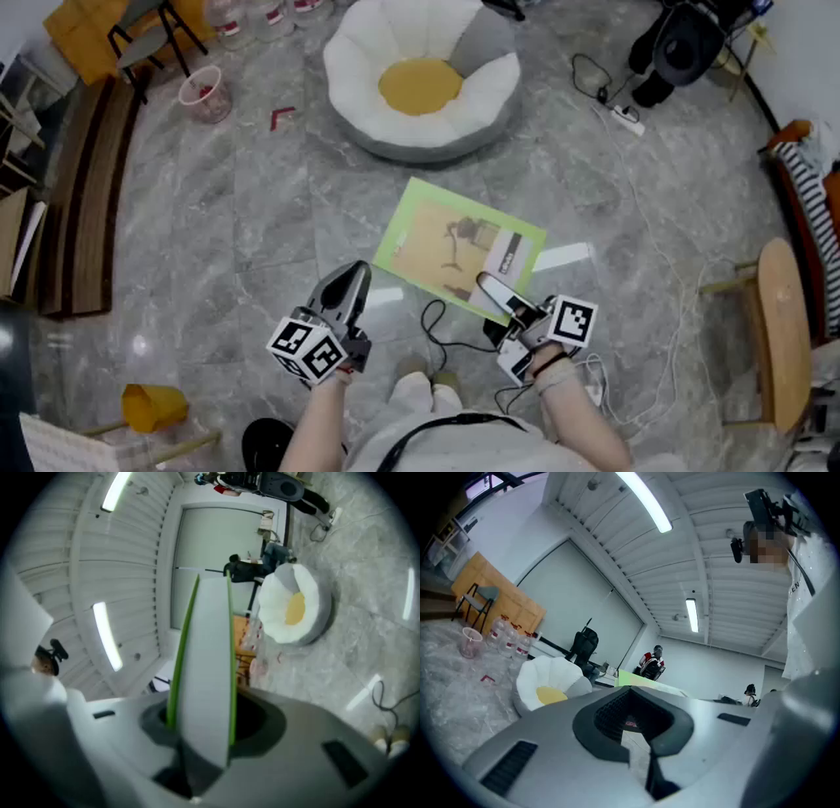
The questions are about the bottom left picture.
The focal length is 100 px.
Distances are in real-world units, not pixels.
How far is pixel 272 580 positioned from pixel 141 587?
2.521 metres

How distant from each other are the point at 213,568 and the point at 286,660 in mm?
2350

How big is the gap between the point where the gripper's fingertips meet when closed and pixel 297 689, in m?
1.234

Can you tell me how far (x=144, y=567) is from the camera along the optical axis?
1697 mm

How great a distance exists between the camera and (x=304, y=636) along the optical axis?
678 millimetres

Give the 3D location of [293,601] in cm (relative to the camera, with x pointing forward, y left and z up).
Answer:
(86.7, -88.6, 39.7)

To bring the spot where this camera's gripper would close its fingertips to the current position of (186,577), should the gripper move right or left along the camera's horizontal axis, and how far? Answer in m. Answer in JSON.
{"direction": "left", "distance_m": 0.673}

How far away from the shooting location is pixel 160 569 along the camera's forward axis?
202.8 centimetres

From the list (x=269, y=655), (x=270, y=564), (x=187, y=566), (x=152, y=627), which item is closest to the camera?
(x=270, y=564)

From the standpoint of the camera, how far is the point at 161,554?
1856 millimetres

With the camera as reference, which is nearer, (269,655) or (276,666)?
(276,666)

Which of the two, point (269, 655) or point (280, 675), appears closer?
point (280, 675)

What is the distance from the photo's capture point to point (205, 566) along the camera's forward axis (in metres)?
2.054

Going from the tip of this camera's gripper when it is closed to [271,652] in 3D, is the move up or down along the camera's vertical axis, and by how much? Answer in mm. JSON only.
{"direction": "down", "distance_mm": 198}

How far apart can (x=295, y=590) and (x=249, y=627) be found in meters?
1.207

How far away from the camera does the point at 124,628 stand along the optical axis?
1.700m

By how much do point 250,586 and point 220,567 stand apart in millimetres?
811

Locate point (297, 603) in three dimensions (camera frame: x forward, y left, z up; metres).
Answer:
(0.791, -0.873, 0.350)

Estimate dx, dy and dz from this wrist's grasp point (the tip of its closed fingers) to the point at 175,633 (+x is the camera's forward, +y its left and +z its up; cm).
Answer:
(272.0, 109.2, 19.5)

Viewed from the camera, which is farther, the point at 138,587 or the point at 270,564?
the point at 138,587

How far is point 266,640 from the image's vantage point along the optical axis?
1.857m

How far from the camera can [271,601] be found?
1.070 metres

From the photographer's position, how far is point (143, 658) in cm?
247.0

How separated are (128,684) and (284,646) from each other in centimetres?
346.8

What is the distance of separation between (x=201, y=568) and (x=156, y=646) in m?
2.685

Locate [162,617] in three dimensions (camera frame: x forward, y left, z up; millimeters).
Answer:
(2589, 1417, 562)

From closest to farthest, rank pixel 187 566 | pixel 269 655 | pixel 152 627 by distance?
1. pixel 269 655
2. pixel 187 566
3. pixel 152 627
